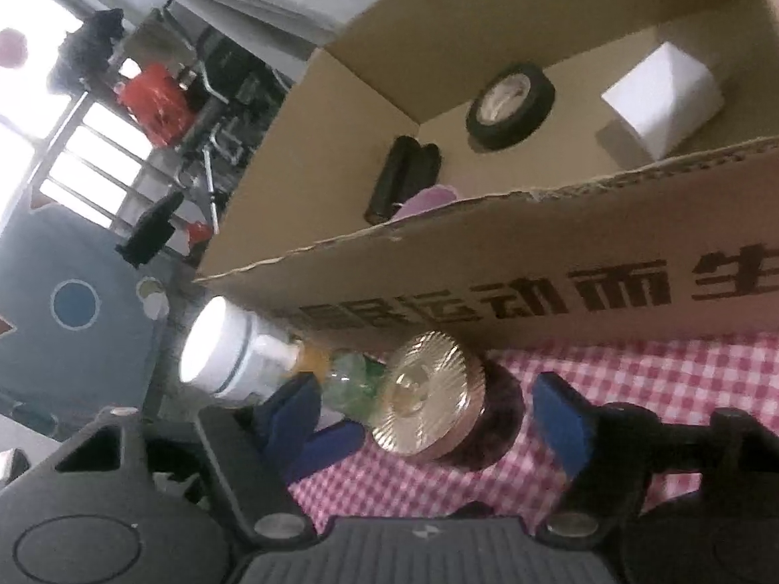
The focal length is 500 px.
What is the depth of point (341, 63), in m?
0.373
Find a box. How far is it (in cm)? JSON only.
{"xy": [566, 242], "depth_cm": 12.6}
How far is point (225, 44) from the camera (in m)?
1.480
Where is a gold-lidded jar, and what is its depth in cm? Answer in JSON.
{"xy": [432, 396], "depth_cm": 19.8}
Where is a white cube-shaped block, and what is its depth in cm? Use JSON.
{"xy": [670, 94], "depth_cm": 19.6}
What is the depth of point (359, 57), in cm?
36.3
